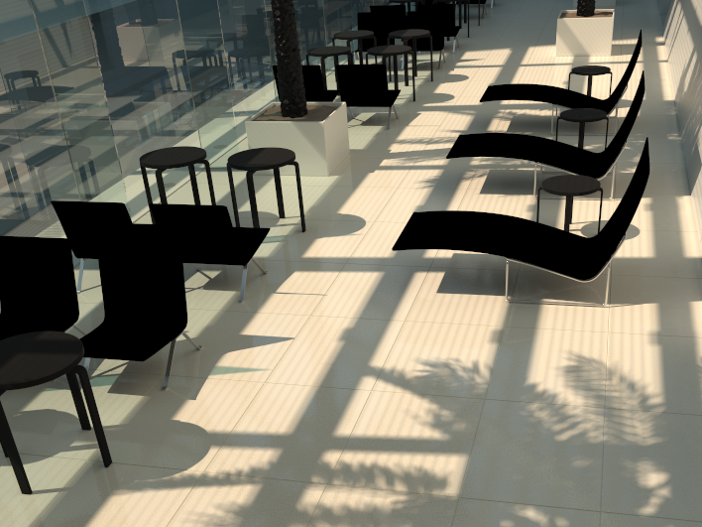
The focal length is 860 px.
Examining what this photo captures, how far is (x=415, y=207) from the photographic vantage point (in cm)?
973

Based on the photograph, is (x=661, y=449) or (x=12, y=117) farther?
(x=12, y=117)

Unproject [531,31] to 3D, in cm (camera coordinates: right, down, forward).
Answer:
(389, -486, 1955)

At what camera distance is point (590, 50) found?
16.7 metres

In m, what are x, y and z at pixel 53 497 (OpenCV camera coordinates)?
(-1.85, 1.44, 5.27)

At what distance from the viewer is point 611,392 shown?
592cm

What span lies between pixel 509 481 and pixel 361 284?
3.20 meters

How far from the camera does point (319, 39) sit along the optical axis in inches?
634

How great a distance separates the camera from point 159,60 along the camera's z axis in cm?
1049

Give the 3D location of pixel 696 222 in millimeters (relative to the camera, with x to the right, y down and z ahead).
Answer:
(3445, -401, 8701)

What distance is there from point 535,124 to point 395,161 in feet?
8.00

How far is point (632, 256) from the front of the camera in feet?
26.5

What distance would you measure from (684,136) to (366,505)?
8.08 metres

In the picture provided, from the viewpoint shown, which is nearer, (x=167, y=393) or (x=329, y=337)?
(x=167, y=393)

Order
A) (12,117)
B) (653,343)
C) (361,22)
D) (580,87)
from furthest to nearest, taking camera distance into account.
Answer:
(361,22) > (580,87) > (12,117) > (653,343)

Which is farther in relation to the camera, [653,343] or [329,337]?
[329,337]

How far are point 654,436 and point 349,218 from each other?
4.86m

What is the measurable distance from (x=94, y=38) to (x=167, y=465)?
5.25 m

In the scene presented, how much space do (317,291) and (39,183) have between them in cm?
274

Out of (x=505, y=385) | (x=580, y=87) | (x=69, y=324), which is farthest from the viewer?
(x=580, y=87)

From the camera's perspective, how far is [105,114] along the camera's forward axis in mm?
8488

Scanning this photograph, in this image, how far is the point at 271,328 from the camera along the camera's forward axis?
724 centimetres

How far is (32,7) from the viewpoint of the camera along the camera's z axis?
827 centimetres
